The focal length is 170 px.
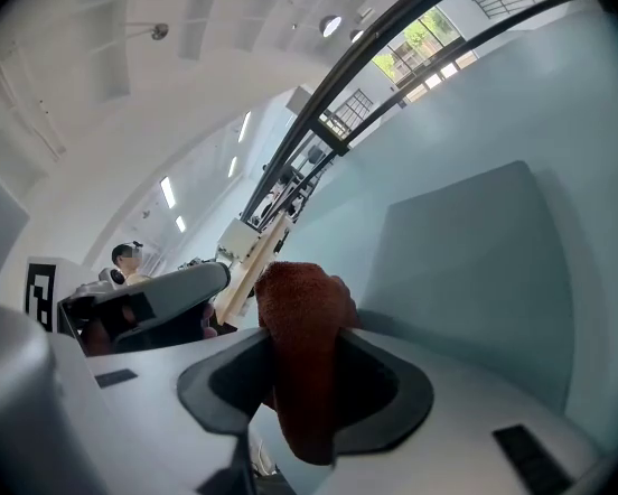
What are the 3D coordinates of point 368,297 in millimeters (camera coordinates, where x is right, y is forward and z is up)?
(55, 148, -46)

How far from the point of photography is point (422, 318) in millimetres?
96

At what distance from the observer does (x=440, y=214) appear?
0.13m

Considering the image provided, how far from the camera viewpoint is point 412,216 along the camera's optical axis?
6.24 inches

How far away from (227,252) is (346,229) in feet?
4.11

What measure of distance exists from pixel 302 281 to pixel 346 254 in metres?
0.15

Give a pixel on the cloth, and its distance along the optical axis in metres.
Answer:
(307, 362), 0.076 metres

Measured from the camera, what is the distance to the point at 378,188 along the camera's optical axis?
26.5 centimetres

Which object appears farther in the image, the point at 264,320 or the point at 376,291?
the point at 376,291

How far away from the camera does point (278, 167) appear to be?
97.9cm

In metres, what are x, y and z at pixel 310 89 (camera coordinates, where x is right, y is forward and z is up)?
(0.077, 3.861, 4.664)

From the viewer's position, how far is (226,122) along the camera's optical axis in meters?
2.14

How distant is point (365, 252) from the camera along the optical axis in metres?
0.20

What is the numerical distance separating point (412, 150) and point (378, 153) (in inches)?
4.98

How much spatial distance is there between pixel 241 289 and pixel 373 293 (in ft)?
2.92

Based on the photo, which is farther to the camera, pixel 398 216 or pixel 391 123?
pixel 391 123

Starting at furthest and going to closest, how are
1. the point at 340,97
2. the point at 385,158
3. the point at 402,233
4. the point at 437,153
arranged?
1. the point at 340,97
2. the point at 385,158
3. the point at 437,153
4. the point at 402,233

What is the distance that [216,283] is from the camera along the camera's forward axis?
0.12 m

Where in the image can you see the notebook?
(470,261)
